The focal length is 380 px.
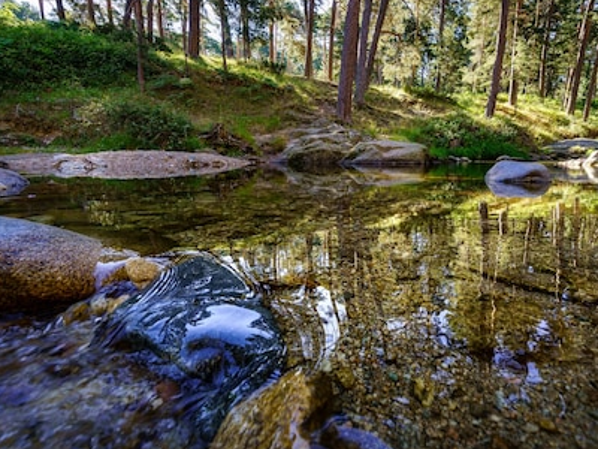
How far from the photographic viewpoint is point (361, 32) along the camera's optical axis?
14387 mm

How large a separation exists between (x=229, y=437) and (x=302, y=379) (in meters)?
0.30

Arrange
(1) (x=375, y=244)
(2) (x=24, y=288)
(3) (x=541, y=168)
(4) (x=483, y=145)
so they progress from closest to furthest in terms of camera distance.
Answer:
1. (2) (x=24, y=288)
2. (1) (x=375, y=244)
3. (3) (x=541, y=168)
4. (4) (x=483, y=145)

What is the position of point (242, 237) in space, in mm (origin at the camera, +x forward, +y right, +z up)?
(3552, -498, -102)

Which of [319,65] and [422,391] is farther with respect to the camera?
[319,65]

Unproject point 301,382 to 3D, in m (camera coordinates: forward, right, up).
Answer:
(1.40, 0.02, -0.56)

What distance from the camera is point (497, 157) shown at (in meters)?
12.6

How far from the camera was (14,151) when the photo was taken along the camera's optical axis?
1036 cm

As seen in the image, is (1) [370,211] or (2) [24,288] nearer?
(2) [24,288]

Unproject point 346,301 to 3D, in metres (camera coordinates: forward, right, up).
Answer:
(2.17, 0.28, -0.43)

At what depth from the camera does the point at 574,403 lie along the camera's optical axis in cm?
127

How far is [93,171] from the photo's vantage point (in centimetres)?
879

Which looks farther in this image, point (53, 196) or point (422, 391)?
point (53, 196)

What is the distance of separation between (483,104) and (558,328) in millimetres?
20665

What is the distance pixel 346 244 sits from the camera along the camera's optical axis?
3.23 metres

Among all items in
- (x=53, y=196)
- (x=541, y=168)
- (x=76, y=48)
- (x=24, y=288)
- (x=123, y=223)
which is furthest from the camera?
(x=76, y=48)

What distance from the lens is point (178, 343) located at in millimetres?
1802

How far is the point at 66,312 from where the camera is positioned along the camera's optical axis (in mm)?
2294

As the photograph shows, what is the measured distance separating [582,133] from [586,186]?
46.0 feet

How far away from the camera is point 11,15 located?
16.4 metres

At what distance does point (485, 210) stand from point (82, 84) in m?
14.8

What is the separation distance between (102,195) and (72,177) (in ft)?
9.51

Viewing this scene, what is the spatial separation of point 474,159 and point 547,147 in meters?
3.90
